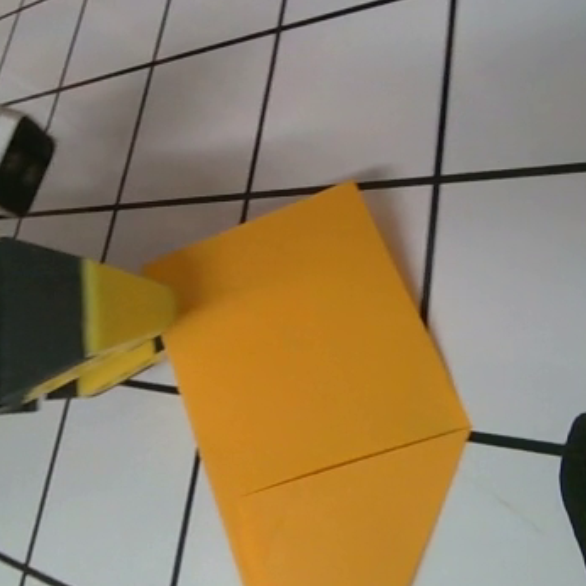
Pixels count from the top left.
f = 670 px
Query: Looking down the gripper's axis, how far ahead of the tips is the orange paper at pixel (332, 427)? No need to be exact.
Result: 0.12 meters.
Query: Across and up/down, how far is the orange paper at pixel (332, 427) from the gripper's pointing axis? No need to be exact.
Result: Right by 0.04 meters, down by 0.11 meters.
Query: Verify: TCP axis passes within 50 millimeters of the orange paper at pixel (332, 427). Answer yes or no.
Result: No.
